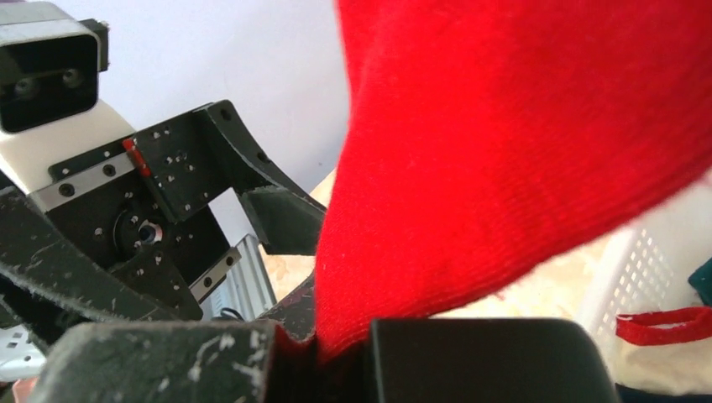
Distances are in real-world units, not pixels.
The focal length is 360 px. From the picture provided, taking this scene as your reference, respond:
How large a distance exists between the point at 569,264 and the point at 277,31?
53.0 centimetres

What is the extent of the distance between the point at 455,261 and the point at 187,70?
23.56 inches

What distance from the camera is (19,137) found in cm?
15.1

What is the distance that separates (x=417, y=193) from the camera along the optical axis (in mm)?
79

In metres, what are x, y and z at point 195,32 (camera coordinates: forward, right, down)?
(0.534, -0.239, -0.255)

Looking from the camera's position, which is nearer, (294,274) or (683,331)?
(683,331)

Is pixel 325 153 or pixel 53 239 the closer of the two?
pixel 53 239

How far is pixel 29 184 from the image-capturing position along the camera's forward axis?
5.85 inches

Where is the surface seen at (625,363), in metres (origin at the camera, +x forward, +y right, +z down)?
(0.256, 0.192, 0.114)

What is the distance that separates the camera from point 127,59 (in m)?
0.52

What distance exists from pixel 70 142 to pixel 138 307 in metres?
0.09

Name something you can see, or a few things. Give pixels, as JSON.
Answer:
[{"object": "red fabric", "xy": [520, 143]}]

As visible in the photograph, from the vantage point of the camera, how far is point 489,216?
0.232ft

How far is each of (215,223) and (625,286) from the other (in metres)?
0.29

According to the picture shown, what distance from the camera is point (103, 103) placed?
0.18 metres

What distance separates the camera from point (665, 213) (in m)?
0.28

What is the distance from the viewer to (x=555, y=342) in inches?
1.29

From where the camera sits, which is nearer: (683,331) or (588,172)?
(588,172)
